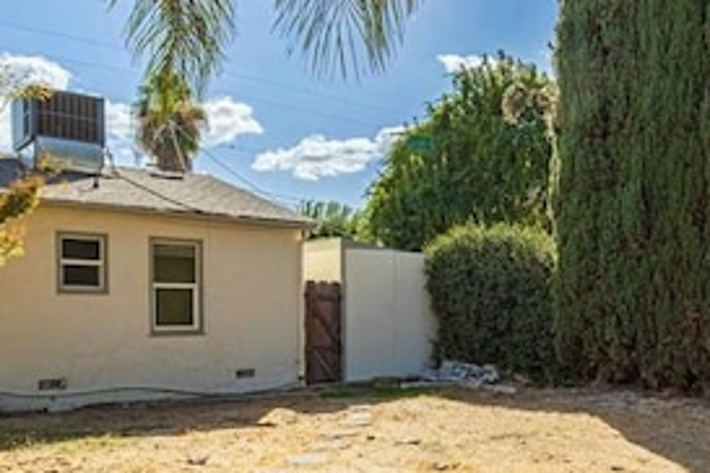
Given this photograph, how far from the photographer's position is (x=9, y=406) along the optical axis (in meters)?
9.06

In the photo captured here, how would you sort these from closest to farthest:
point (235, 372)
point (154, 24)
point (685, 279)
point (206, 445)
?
1. point (154, 24)
2. point (206, 445)
3. point (685, 279)
4. point (235, 372)

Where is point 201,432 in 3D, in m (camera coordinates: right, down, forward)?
(-1.47, 1.93, 7.25)

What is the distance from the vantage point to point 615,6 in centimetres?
1055

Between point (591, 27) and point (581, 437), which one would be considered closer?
point (581, 437)

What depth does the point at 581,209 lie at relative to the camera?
1083 centimetres

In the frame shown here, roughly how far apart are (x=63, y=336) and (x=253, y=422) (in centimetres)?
307

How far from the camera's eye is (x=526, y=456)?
5626 mm

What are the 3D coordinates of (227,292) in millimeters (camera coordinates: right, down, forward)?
(-1791, 851, 10942)

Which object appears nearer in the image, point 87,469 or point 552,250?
point 87,469

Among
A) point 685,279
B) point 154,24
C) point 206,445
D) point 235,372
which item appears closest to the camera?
point 154,24

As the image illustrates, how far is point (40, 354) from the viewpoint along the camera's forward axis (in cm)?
936

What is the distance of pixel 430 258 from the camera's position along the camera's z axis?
1320 centimetres

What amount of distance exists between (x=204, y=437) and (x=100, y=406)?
3.10 metres

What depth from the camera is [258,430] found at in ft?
24.0

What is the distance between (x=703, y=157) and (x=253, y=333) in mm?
6650

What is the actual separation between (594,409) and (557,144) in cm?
459

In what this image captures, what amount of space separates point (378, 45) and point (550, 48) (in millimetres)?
8305

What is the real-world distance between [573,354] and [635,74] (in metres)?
4.14

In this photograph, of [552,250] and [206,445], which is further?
[552,250]

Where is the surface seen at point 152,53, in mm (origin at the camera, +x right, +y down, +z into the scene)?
(-1318, -1185, 5275)

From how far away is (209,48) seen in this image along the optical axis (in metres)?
5.26

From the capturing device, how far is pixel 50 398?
931cm
